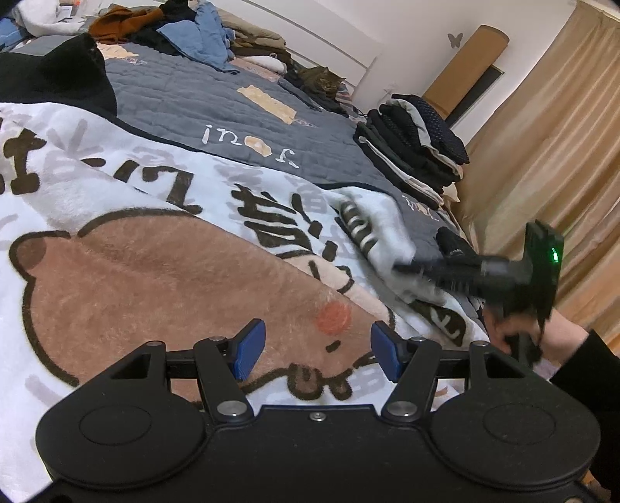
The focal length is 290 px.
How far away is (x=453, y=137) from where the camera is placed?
86.1cm

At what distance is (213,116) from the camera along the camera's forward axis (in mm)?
485

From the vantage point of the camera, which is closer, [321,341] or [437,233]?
[321,341]

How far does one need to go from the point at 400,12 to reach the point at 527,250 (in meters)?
1.95

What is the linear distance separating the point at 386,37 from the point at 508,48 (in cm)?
92.3

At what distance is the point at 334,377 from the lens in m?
0.23

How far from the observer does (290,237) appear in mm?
351

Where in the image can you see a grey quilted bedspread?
(216, 101)

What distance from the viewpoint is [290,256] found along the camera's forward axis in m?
0.30

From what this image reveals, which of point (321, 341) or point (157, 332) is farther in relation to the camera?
point (321, 341)

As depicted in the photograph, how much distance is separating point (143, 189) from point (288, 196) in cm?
21.5

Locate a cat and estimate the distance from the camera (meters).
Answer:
(322, 79), 1.228 meters

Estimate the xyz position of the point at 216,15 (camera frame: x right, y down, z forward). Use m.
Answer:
(-0.401, -0.940, 0.791)

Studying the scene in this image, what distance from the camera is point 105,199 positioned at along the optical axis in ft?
0.57

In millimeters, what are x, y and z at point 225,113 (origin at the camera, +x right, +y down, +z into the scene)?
(-191, -291, 524)

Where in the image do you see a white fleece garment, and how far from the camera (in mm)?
(147,247), 189 mm

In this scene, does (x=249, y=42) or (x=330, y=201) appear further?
(x=249, y=42)

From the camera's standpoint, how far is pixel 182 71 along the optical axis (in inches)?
23.65

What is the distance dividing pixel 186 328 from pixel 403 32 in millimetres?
2113

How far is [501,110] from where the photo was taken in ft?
4.58
